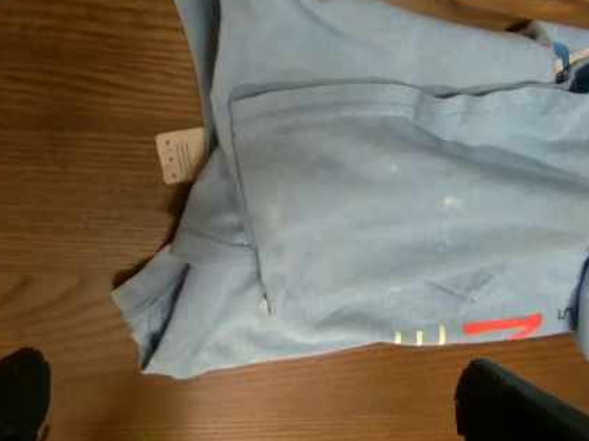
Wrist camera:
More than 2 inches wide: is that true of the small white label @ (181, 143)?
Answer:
no
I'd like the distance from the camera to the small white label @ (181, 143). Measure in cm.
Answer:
22.3 centimetres
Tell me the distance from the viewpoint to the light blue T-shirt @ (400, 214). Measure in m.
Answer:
0.230 metres
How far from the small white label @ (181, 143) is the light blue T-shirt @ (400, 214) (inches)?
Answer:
4.5 inches
